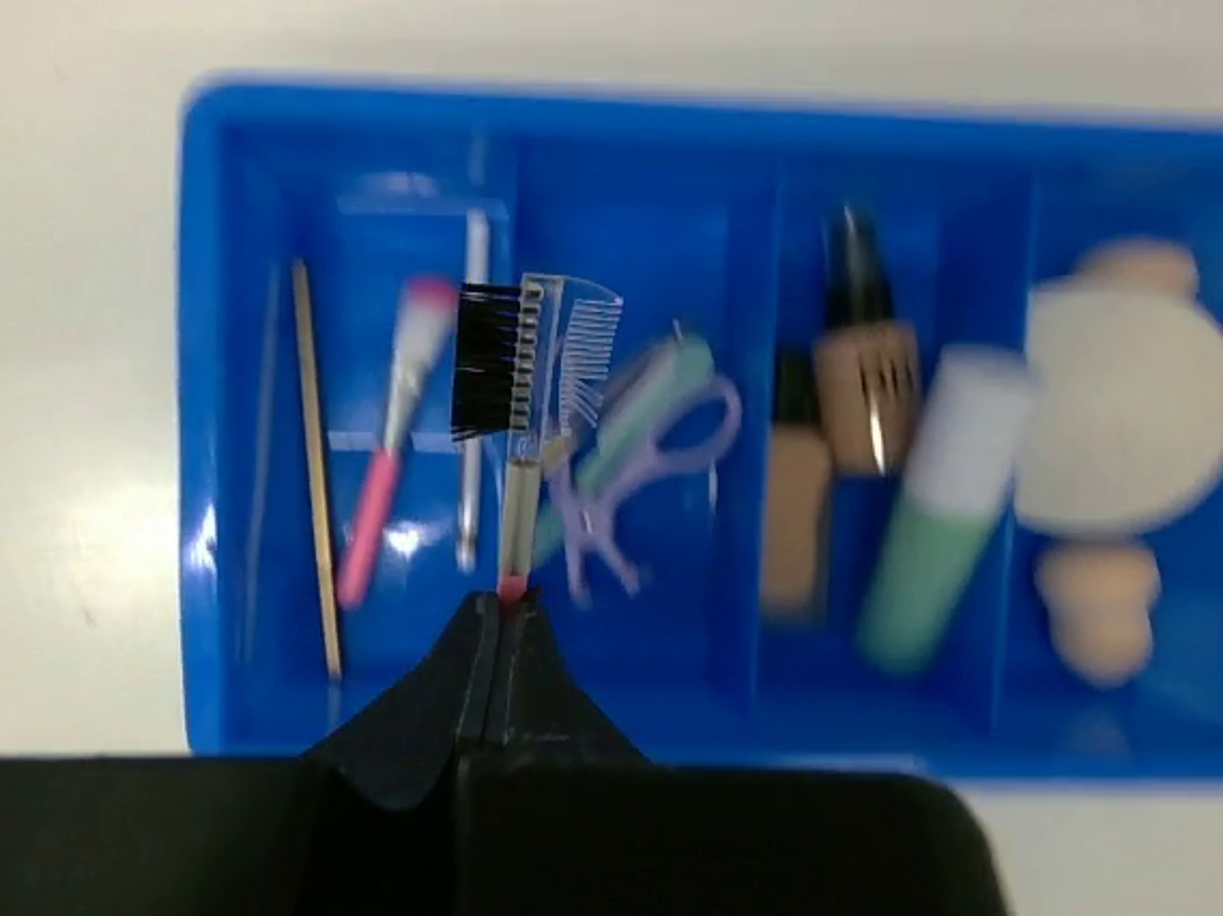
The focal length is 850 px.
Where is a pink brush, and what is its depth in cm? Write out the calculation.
Pixel: (428, 310)
Edge pixels: (353, 607), (436, 277)
Span in pixels = √((436 - 353)² + (607 - 277)²) = 340 px
True span ≈ 12.6 cm
Depth = focal length × true span / span in pixels = 850 × 12.6 / 340 = 31.5 cm
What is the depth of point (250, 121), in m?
0.229
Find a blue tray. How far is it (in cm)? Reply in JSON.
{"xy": [691, 205], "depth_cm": 30.9}
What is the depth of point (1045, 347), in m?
0.290
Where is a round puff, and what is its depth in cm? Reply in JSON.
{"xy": [1163, 267], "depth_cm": 27.3}
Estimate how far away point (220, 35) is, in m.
0.301
